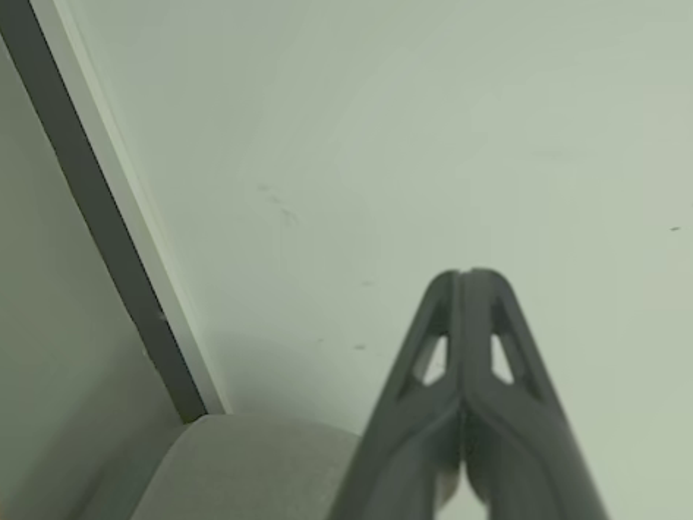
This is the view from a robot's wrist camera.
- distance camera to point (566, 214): 644 mm.
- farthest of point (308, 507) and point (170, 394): Point (170, 394).
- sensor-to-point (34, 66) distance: 661 mm.
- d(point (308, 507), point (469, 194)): 332 mm.
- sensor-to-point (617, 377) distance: 720 mm.
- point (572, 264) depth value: 668 mm.
